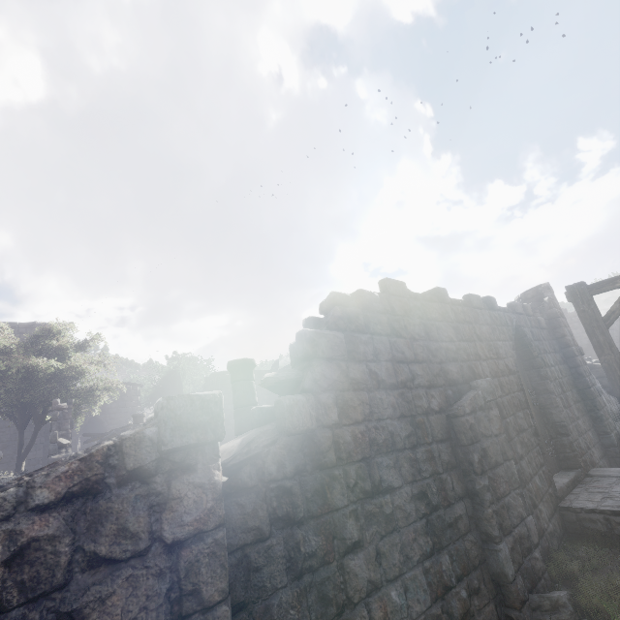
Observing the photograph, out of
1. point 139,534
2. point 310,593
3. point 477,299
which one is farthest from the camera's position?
point 477,299

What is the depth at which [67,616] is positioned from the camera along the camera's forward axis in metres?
1.71

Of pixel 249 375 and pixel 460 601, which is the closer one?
pixel 460 601

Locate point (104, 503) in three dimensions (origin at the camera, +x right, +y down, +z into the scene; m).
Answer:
(-1.31, 1.23, 1.97)

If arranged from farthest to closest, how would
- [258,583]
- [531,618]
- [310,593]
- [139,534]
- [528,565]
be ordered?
[528,565]
[531,618]
[310,593]
[258,583]
[139,534]

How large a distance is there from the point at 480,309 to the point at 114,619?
26.3 ft

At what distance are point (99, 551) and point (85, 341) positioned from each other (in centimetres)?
1952

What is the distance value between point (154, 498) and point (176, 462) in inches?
9.7

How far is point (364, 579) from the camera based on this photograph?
323 centimetres

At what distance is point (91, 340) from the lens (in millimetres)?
18328

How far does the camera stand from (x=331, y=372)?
13.1 feet

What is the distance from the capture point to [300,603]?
9.07ft

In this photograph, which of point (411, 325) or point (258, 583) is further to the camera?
point (411, 325)

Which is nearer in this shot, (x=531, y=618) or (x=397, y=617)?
(x=397, y=617)

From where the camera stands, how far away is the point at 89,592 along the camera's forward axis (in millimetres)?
1794

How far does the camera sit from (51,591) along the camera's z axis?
1715 millimetres

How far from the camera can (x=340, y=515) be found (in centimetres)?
332

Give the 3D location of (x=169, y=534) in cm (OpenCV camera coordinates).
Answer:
(-96, 152, 210)

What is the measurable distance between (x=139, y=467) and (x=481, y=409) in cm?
540

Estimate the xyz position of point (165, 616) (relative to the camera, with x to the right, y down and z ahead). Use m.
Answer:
(-0.91, 1.92, 1.94)

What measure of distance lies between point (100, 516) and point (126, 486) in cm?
19

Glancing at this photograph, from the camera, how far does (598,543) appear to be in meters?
6.10

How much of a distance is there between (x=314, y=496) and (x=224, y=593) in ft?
4.08
